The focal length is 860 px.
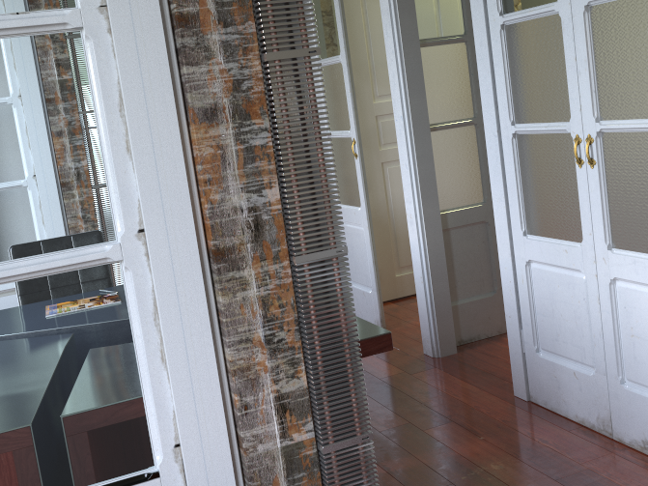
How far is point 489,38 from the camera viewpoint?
3.42 m

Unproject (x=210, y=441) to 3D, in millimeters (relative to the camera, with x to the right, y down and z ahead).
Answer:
(-223, 387, 1695)

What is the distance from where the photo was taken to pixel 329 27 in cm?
489

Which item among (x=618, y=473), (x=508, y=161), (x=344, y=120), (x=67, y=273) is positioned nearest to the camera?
(x=67, y=273)

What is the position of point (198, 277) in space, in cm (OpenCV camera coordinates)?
(-24, 7, 165)

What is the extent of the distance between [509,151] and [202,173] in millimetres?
2088

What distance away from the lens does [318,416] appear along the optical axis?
1738 mm

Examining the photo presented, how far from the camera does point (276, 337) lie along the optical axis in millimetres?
1712

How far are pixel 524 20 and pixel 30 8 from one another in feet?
7.13

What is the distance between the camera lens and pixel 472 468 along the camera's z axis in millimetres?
3136

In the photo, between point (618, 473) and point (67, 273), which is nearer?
point (67, 273)

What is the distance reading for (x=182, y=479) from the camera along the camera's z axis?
169 cm

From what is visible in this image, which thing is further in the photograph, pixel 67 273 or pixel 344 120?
pixel 344 120

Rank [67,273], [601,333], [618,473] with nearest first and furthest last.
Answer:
[67,273] < [618,473] < [601,333]

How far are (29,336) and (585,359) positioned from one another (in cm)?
231

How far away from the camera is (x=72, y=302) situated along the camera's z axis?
62.7 inches

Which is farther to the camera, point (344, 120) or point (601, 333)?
point (344, 120)

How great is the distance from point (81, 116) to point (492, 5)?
223 cm

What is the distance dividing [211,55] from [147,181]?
0.87ft

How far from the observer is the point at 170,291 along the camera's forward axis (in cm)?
163

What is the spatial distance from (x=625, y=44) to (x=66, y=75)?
1.92m

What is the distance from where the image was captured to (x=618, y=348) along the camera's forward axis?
308 cm

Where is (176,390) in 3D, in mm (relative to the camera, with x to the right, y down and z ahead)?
(-284, 283, 1657)
